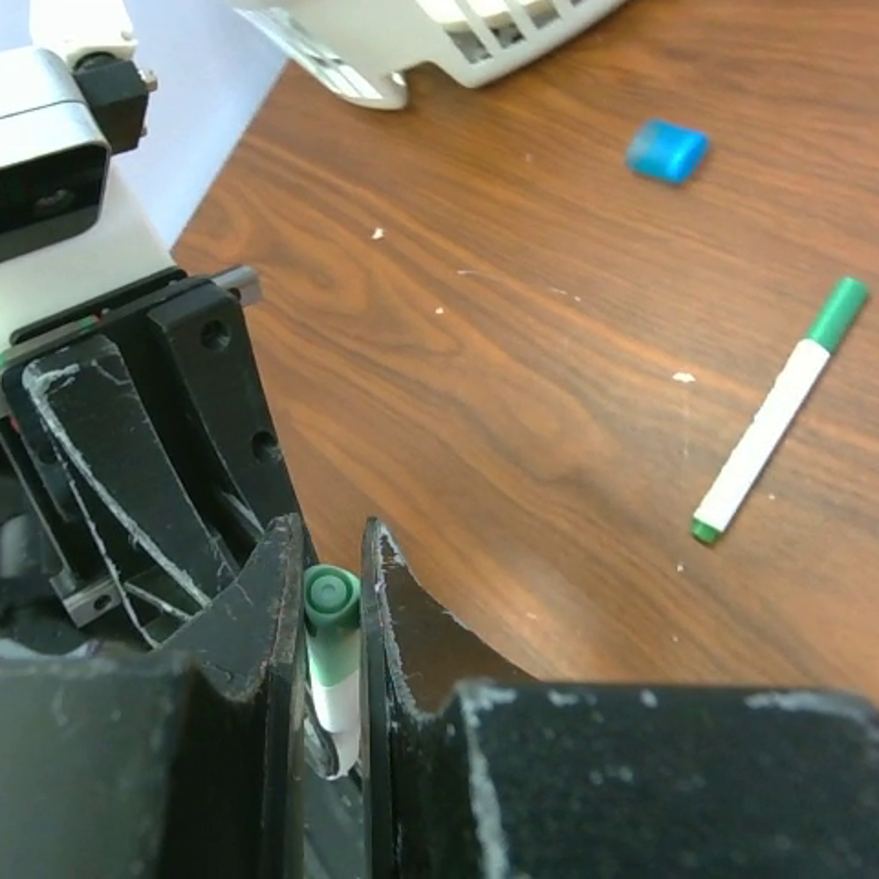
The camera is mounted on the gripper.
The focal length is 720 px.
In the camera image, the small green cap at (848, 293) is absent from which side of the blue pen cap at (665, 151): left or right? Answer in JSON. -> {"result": "left"}
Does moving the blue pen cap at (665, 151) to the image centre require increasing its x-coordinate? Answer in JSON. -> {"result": "no"}
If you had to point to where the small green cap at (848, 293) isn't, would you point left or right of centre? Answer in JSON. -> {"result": "left"}
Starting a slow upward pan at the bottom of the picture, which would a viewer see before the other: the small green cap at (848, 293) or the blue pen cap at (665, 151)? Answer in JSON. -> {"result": "the small green cap"}
